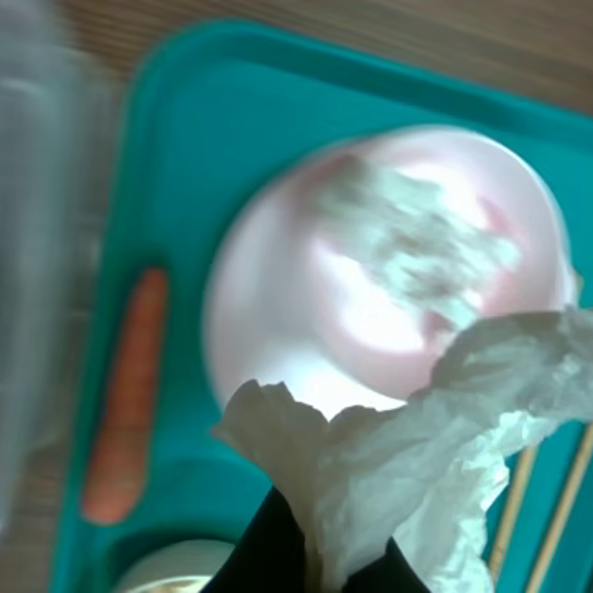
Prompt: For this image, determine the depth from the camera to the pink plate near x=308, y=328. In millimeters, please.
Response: ~267 mm

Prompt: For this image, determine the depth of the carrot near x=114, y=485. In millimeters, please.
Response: ~250 mm

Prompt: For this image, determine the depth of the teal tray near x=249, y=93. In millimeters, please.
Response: ~250 mm

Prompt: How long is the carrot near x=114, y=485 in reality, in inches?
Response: ~4.9 in

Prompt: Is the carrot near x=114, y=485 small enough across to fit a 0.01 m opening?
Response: nope

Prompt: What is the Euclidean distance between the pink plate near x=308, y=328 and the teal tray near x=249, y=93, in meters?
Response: ~0.116 m

